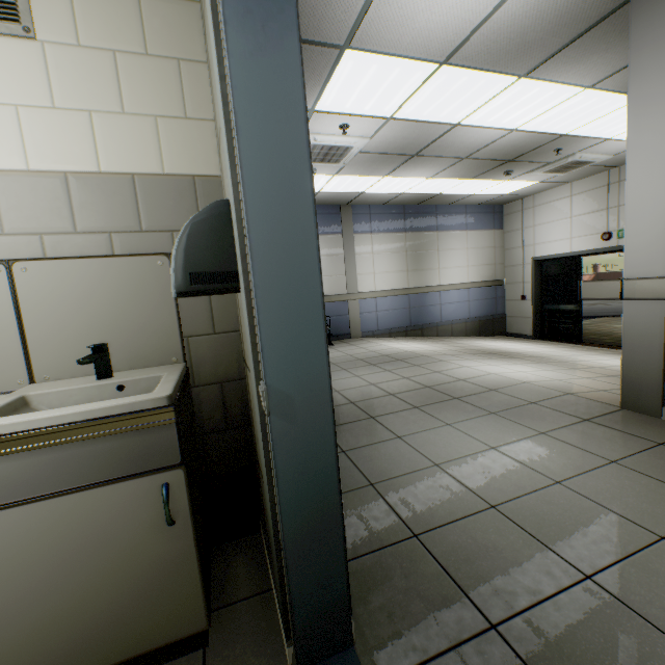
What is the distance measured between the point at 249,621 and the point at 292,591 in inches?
17.4

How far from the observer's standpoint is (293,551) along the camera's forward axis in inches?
41.4

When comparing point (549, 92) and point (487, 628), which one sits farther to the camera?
point (549, 92)

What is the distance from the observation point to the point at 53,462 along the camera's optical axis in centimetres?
98

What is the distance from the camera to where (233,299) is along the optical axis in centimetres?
167

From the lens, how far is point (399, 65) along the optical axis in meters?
3.12

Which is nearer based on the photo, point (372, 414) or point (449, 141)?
point (372, 414)

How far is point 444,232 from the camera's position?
9195 mm

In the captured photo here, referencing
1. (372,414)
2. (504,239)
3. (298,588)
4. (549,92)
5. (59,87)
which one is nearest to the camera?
(298,588)

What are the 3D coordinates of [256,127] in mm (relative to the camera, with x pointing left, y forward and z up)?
(207, 902, 557)

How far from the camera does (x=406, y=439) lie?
2736 millimetres

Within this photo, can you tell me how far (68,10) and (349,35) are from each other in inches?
84.3

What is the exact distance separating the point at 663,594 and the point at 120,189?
2.75 m

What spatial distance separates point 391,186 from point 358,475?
6.25 meters

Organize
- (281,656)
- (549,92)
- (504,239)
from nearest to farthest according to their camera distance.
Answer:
1. (281,656)
2. (549,92)
3. (504,239)

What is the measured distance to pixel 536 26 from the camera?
2.78 metres

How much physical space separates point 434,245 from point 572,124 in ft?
14.8

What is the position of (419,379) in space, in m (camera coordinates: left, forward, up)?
(-1.14, 4.37, -0.62)

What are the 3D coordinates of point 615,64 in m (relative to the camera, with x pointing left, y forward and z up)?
(-2.90, 3.40, 2.74)

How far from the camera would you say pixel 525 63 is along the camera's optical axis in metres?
3.26

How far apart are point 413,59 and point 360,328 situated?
19.7 ft

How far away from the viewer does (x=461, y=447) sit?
99.3 inches

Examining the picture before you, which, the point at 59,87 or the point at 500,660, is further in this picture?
the point at 59,87
